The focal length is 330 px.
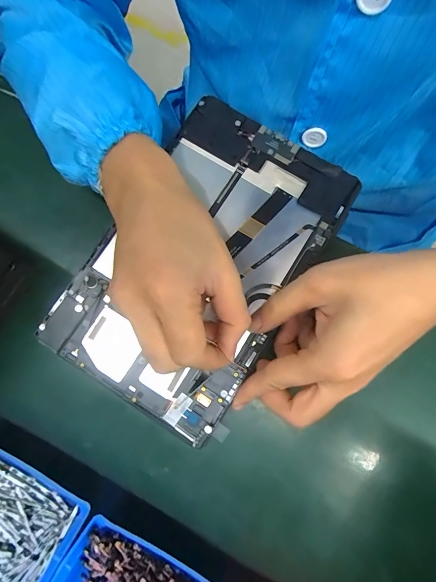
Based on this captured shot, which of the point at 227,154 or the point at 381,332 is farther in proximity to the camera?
the point at 227,154

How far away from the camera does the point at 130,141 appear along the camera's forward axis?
218 mm

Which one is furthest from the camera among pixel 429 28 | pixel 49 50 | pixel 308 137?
pixel 308 137

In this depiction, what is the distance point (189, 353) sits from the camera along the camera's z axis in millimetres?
189

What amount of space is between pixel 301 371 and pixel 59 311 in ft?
0.590

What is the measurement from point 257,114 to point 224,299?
0.185m

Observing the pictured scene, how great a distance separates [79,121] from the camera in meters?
0.217

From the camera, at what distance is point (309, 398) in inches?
8.66

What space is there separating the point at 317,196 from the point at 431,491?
0.247m

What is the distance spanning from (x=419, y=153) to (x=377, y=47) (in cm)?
10.0

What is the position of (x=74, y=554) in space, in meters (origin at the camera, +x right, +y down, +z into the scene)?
(-0.083, 0.152, 0.193)

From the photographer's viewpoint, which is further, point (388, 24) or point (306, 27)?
point (306, 27)

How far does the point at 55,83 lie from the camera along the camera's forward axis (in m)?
0.222

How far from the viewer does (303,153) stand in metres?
0.271

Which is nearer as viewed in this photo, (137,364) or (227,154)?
(137,364)

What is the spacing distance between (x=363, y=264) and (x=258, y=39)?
0.197 metres

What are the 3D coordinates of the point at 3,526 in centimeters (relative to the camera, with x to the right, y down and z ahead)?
(-15.2, 16.7, 23.5)

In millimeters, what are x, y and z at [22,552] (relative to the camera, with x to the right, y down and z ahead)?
(-137, 184, 234)

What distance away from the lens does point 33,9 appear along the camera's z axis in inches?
9.22

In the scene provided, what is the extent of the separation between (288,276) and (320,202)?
0.066m

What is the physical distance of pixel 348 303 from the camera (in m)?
0.195

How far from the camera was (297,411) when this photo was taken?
0.729ft

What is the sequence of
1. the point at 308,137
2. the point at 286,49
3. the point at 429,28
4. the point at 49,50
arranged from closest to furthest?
1. the point at 429,28
2. the point at 49,50
3. the point at 286,49
4. the point at 308,137
